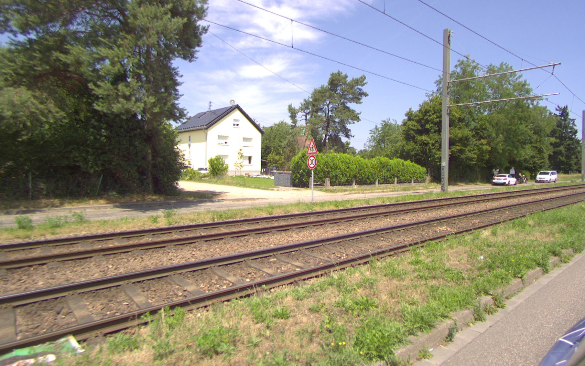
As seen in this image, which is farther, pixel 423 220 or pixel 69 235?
pixel 423 220

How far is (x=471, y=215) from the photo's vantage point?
13084mm

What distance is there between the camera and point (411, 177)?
3465 cm

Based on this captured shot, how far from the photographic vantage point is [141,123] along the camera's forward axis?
1725 centimetres

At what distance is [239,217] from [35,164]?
35.2ft

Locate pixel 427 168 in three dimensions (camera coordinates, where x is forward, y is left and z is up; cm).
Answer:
(3650, -1451, 155)

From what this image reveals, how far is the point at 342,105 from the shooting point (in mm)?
51252

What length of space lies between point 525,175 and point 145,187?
173 feet

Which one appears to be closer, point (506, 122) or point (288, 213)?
point (288, 213)

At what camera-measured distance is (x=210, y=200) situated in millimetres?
18249

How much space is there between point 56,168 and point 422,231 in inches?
651

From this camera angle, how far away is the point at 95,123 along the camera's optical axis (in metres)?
15.6

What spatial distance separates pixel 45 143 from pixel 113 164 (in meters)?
2.98

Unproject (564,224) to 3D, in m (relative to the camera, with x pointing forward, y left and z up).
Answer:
(8.48, -6.79, -1.00)

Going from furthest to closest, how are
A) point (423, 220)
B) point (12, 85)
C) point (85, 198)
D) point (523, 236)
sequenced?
1. point (85, 198)
2. point (12, 85)
3. point (423, 220)
4. point (523, 236)

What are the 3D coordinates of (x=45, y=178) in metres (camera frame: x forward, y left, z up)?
(15.74, 11.31, 0.22)

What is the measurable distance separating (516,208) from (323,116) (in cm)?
3804

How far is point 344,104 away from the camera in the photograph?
176ft

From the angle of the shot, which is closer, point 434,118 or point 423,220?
point 423,220

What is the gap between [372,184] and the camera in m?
30.6

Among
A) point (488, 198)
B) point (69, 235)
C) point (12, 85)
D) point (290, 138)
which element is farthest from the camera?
point (290, 138)

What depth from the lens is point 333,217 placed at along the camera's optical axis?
12292 millimetres

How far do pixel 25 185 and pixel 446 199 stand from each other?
21.2 meters
